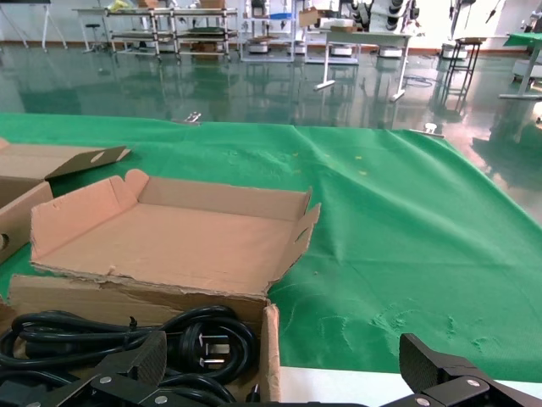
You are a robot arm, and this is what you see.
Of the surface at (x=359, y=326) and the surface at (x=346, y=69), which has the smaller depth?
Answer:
the surface at (x=359, y=326)
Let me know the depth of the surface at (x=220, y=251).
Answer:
34.0 centimetres
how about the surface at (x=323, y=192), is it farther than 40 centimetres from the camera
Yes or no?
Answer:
yes
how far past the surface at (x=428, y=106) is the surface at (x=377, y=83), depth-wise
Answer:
57.3 centimetres
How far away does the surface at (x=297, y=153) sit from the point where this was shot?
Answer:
58.4 centimetres
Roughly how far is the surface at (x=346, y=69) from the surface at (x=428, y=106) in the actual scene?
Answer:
129.3 centimetres
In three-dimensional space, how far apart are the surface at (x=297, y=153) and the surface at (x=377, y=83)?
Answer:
334.8 centimetres
